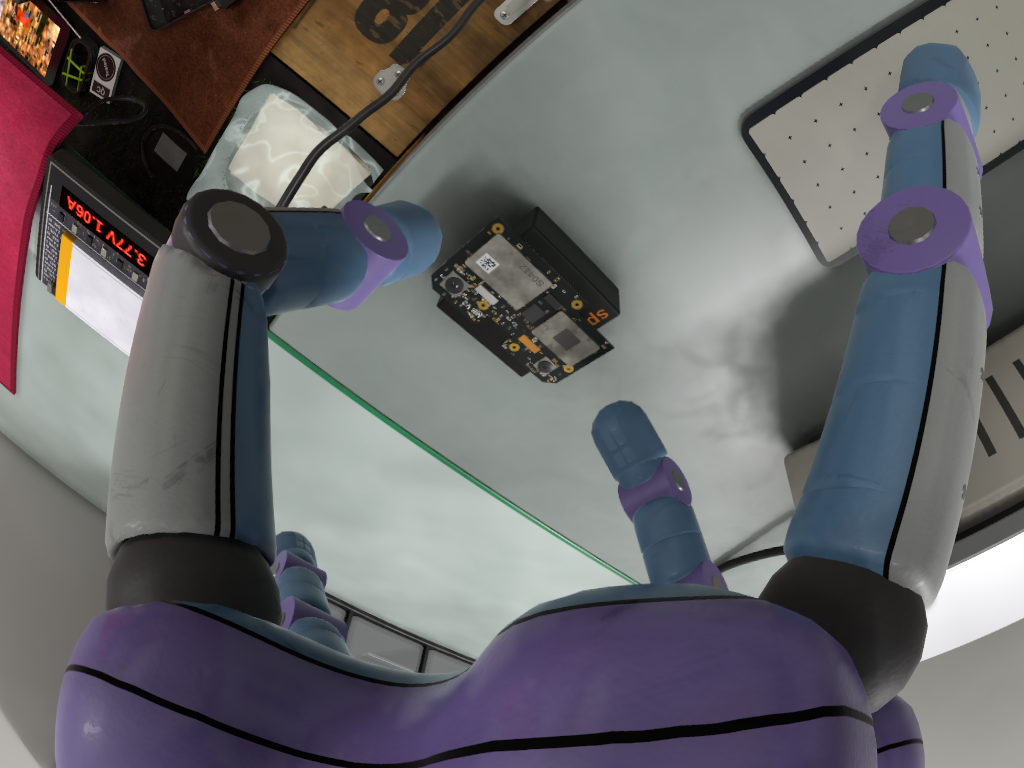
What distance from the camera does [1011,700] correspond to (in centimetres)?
48.6

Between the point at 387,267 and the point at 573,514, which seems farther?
the point at 573,514

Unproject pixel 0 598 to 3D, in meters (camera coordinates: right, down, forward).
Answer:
(-0.511, 0.214, 0.320)

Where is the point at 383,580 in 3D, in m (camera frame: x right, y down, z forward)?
(-0.108, 0.165, 0.415)

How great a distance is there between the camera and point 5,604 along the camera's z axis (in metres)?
0.322

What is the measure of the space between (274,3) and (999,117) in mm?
421

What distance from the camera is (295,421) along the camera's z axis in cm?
28.0

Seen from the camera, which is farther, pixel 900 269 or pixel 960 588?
pixel 960 588

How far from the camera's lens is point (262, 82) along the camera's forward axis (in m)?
0.330

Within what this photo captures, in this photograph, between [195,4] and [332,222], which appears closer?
[332,222]

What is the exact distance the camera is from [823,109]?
134mm

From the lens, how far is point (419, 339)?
0.227 metres

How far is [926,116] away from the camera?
7.3cm

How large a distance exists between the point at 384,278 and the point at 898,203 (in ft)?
0.362

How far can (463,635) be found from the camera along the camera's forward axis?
0.487 metres

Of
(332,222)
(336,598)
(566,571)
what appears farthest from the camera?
(336,598)

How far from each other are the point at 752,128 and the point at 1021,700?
103.9 cm

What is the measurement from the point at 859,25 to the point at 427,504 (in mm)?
320

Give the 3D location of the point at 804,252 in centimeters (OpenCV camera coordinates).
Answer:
(10.9, -4.9, 17.3)

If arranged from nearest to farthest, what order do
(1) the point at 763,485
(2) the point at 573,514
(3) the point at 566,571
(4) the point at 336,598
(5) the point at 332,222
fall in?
(5) the point at 332,222 < (1) the point at 763,485 < (2) the point at 573,514 < (3) the point at 566,571 < (4) the point at 336,598

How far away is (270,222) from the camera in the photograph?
3.48 inches

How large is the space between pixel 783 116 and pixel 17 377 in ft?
1.740

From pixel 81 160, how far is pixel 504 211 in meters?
0.214
